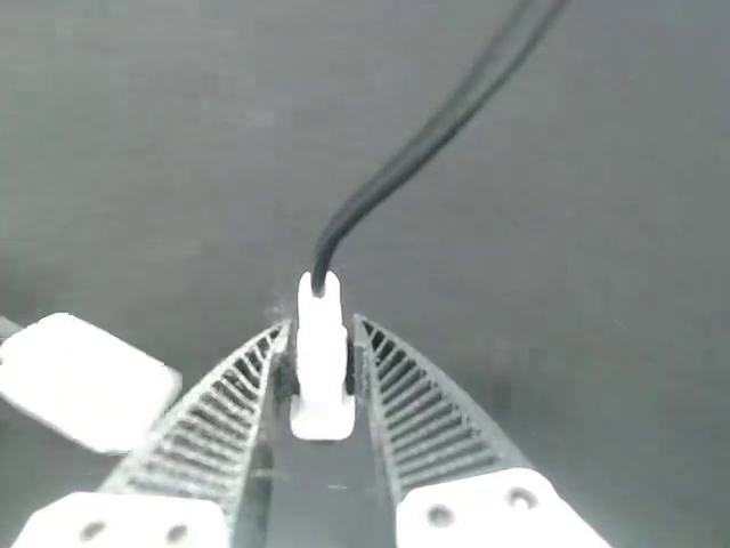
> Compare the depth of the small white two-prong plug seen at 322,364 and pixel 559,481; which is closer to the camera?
The small white two-prong plug seen at 322,364
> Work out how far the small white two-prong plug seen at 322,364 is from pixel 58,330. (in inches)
Around 4.5 in
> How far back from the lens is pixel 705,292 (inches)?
Around 8.4 in
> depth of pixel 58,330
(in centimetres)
Around 18.2 cm
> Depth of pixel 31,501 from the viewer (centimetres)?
Around 17.2 cm
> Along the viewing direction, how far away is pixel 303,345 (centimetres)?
Around 12.3 cm
